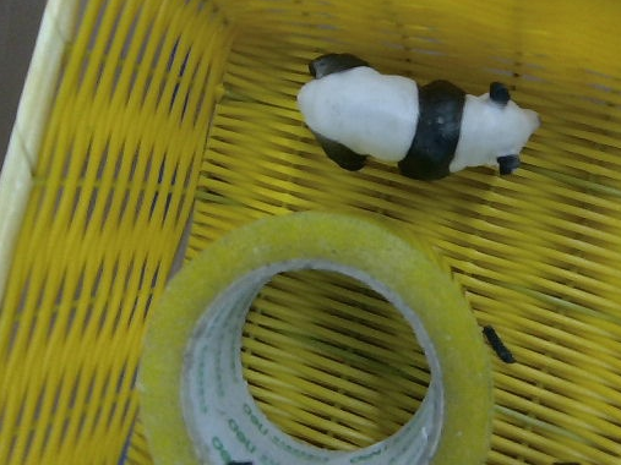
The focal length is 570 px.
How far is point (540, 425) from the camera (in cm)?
21.6
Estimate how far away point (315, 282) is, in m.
0.233
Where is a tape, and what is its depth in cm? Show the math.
Pixel: (191, 364)
Opposite edges: (146, 338), (480, 338)
Apparent size = 480 - 146 = 334 px
Physical size ≈ 11.3 cm
Depth = focal length × physical size / apparent size = 570 × 11.3 / 334 = 19.3 cm
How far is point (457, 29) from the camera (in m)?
0.202
